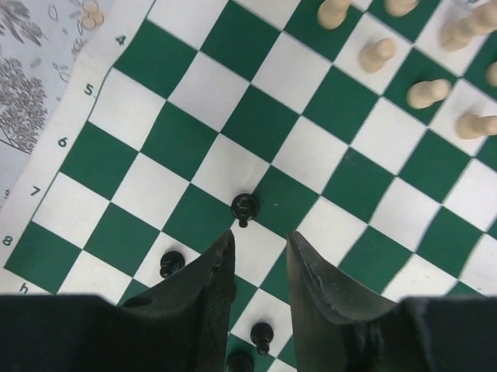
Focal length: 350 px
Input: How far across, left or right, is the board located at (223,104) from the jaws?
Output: 24 millimeters left
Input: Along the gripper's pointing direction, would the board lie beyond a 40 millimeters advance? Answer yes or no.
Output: yes
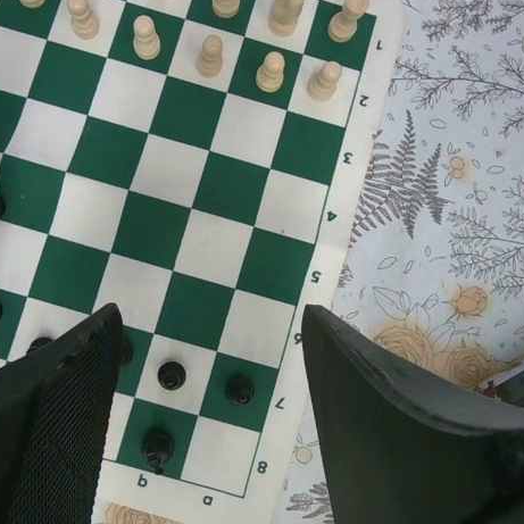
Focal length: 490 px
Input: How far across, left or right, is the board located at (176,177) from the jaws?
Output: 22 millimeters left
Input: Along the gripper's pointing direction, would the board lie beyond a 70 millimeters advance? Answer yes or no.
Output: yes
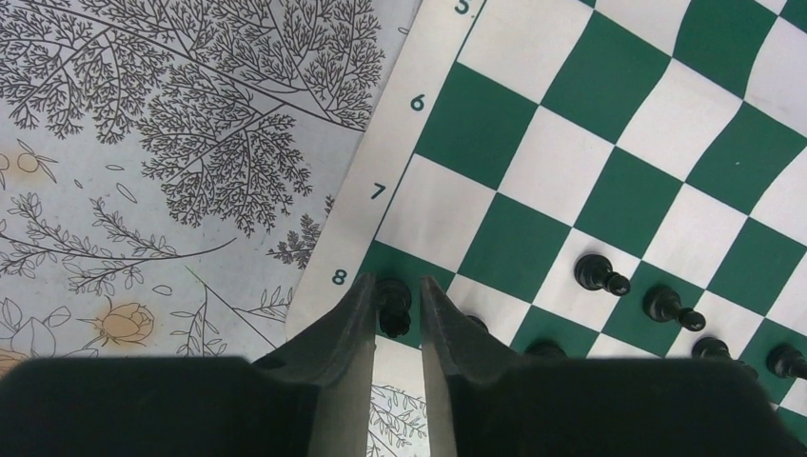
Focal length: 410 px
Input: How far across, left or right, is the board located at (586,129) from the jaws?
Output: 74 millimeters right
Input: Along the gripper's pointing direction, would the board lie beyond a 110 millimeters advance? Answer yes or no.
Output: no
